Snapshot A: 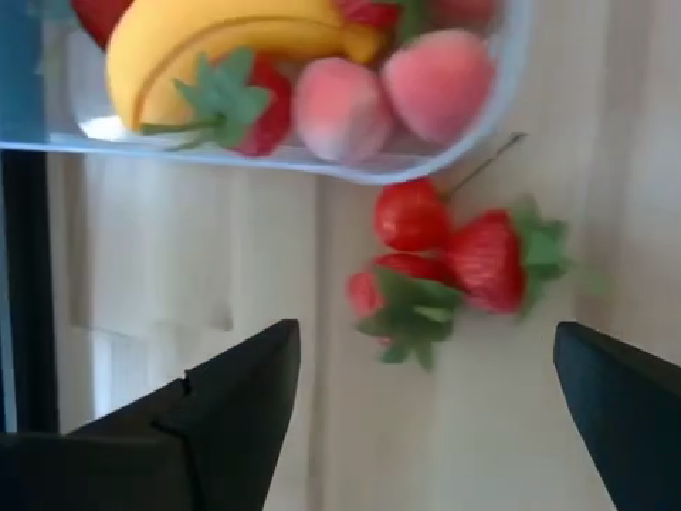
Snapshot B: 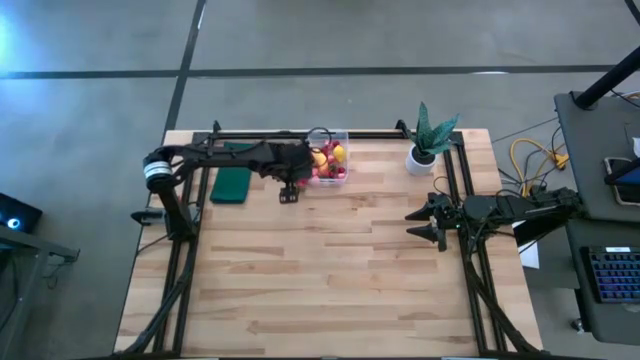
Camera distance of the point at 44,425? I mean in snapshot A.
Approx. 230 mm.
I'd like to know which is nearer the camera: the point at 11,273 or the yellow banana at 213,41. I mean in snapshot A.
The yellow banana at 213,41.
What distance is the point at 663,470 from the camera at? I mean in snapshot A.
Approx. 65 mm.
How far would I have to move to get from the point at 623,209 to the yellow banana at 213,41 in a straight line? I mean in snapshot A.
Approx. 140 mm.
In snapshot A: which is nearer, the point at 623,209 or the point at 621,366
The point at 621,366.
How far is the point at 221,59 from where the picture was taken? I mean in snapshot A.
Approx. 144 mm.
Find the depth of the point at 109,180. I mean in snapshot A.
Approx. 206 mm.
